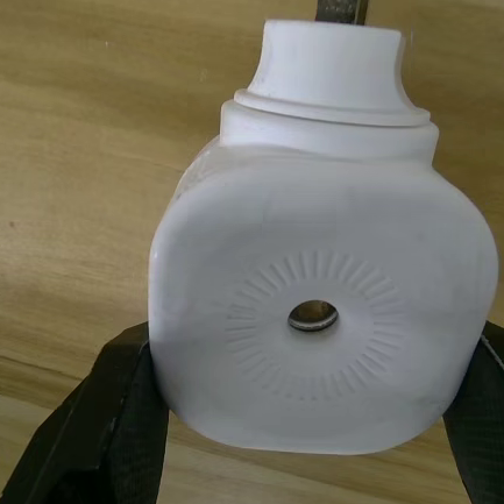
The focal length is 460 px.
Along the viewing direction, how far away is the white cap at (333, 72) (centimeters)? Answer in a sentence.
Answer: The z-distance from the camera to the white cap at (333, 72) is 6.7 cm.
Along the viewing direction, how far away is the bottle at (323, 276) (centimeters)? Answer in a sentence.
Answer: The z-distance from the camera to the bottle at (323, 276) is 7.2 cm.
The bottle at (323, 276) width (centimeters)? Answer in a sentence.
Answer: The width of the bottle at (323, 276) is 5.2 cm.
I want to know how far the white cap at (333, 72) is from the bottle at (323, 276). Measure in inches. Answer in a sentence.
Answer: From the white cap at (333, 72) to the bottle at (323, 276) it is 1.2 in.
